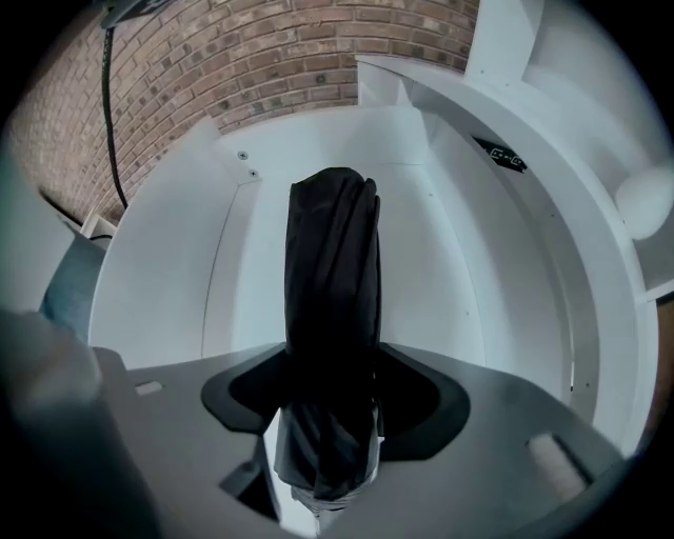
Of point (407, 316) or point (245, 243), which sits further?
point (245, 243)

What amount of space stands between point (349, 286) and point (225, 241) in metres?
0.182

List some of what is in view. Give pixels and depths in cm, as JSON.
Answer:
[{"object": "open white drawer", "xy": [453, 274], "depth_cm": 13.4}, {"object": "folded black umbrella", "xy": [332, 274], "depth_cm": 8.9}]

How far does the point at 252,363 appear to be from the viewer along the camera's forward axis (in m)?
0.067

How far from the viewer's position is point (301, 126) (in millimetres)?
146

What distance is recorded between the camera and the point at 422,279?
13.7cm

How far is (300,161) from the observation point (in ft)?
0.608

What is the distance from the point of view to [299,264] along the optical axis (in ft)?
0.304

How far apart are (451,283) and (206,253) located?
0.273 metres

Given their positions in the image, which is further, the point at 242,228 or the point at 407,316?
the point at 242,228

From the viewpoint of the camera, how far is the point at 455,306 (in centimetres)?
12.5

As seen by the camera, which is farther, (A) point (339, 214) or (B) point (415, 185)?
(B) point (415, 185)

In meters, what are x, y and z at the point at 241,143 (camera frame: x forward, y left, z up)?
(0.155, 0.120, 0.157)

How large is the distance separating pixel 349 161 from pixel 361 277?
0.561 feet

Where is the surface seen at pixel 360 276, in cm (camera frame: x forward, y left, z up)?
(9.1, -1.5, -0.6)

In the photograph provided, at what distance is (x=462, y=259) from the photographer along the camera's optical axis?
0.136 meters

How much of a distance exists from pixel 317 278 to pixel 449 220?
0.520ft

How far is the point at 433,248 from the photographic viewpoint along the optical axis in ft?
0.472
